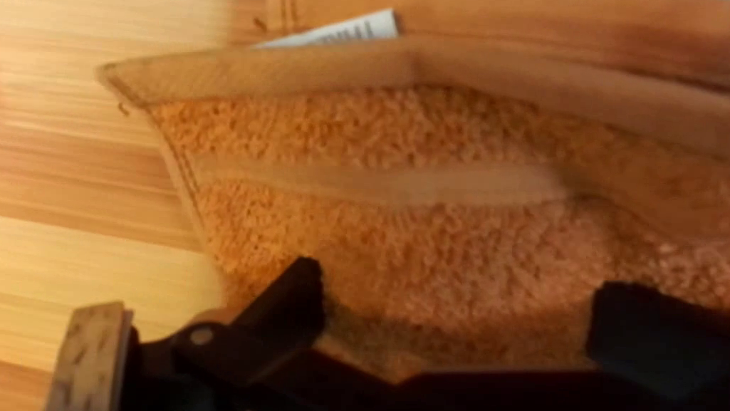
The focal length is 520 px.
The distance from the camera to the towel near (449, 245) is 14 cm.
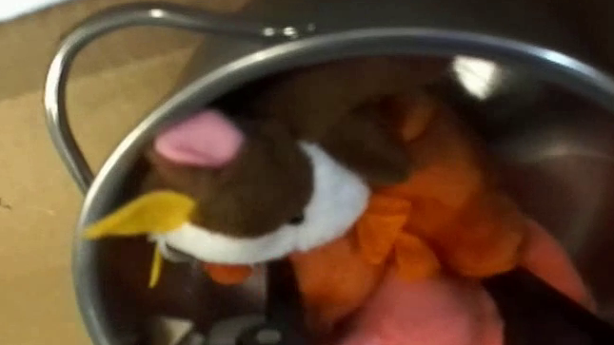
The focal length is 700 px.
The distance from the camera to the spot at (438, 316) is 14 cm.
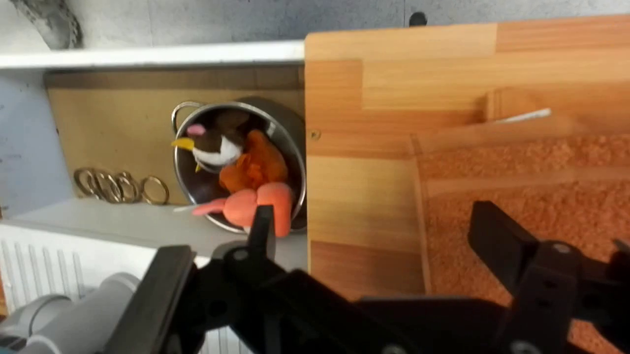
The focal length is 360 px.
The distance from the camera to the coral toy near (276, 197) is 30 cm.
